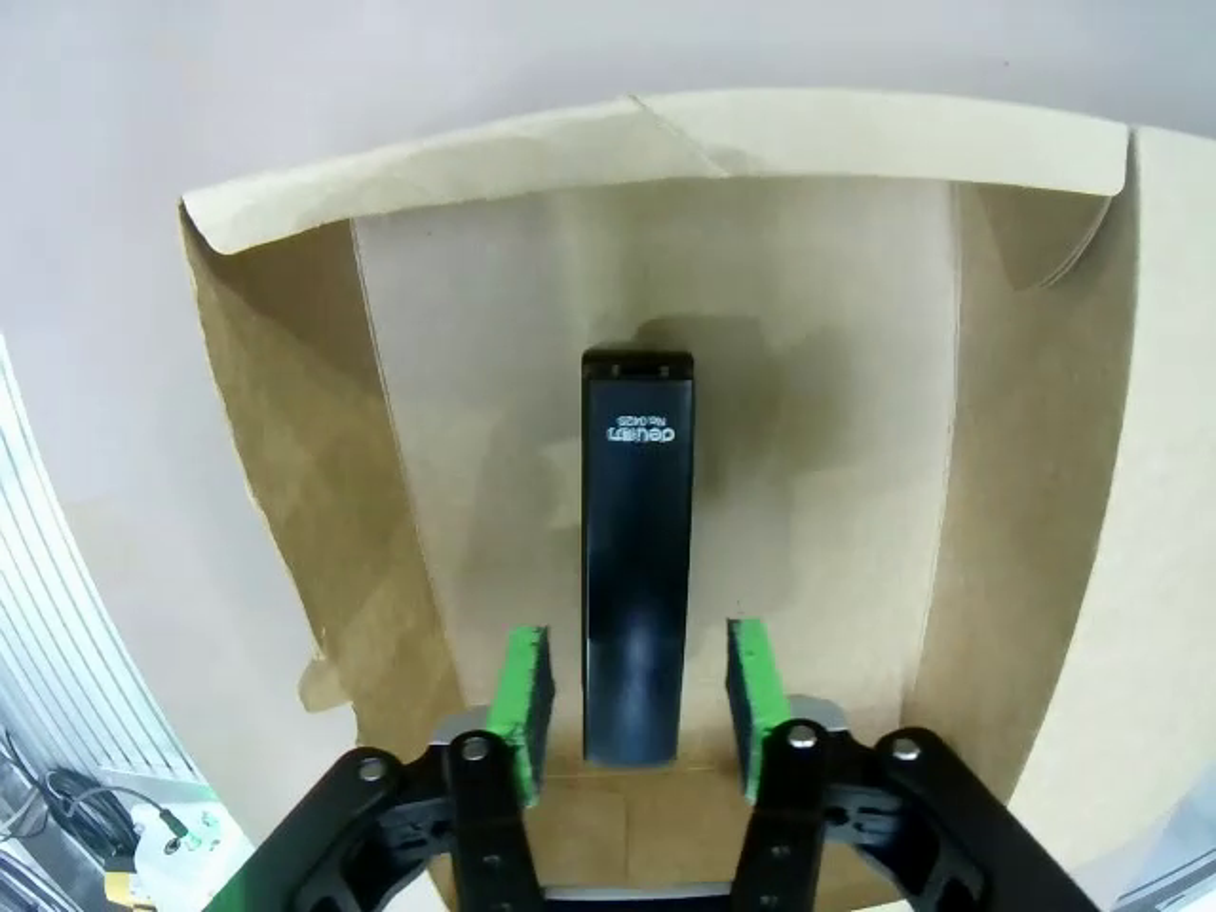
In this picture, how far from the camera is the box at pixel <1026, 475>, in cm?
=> Its depth is about 16.4cm.
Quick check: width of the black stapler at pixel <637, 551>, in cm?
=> It measures about 2.8cm.
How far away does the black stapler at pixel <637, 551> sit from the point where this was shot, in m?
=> Roughly 0.177m.
